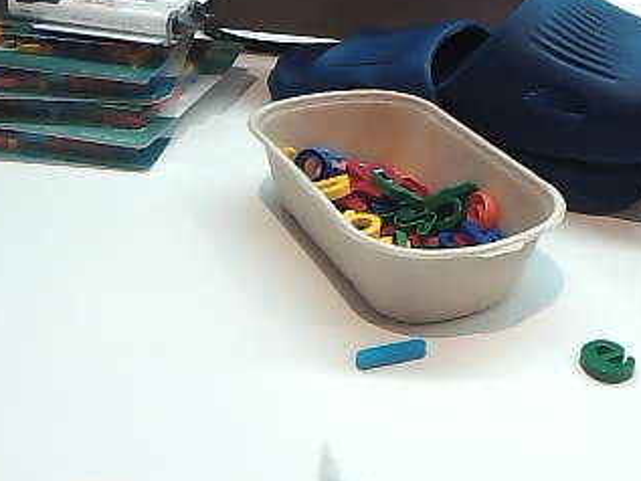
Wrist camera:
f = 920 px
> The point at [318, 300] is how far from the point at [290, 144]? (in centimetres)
They're about 12.2 centimetres apart.
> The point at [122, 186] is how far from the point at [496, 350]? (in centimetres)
They're about 24.0 centimetres apart.
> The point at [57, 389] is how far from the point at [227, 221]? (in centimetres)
They're about 14.9 centimetres apart.
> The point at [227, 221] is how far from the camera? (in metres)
I'd say 0.505 metres.
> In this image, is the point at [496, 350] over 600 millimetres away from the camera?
no
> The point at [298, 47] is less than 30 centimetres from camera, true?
no
